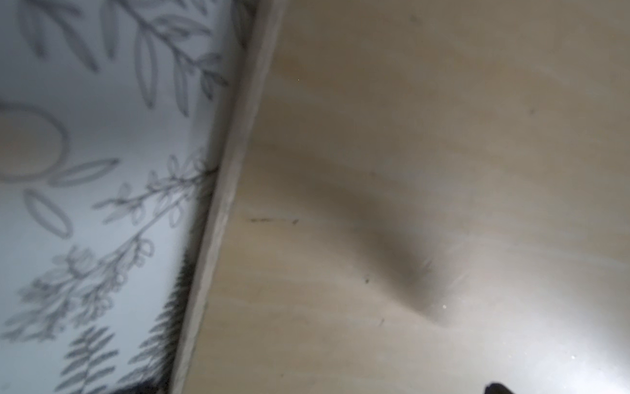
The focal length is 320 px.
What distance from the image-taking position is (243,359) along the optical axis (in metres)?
0.093

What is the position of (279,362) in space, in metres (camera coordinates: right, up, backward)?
(-0.011, -0.047, -0.097)

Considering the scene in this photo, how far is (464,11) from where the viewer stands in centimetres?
7.0

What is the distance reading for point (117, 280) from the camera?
0.061 metres

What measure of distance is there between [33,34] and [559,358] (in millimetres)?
187

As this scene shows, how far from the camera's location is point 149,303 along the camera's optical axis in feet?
0.237

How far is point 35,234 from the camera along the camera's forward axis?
4.6 cm

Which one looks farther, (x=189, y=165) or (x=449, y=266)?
(x=449, y=266)

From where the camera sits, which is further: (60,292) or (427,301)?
(427,301)

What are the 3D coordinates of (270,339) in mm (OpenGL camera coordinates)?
(-13, -39, -93)

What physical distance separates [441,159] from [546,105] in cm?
3.0

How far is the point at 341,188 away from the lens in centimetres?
8.0

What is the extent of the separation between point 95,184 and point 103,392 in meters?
0.053

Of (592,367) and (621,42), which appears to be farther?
(592,367)

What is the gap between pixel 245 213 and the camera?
7.7cm

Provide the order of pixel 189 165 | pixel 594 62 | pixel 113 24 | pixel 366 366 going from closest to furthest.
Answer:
1. pixel 113 24
2. pixel 189 165
3. pixel 594 62
4. pixel 366 366

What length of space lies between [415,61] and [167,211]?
0.059 m

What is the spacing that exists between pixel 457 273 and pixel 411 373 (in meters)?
0.042

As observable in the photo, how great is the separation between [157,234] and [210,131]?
0.021m

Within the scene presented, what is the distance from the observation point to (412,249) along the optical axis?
0.302ft

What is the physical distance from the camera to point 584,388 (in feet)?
0.500

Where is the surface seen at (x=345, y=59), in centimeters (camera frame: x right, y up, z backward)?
(0.7, 2.7, -6.9)

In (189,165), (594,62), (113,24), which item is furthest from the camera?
(594,62)
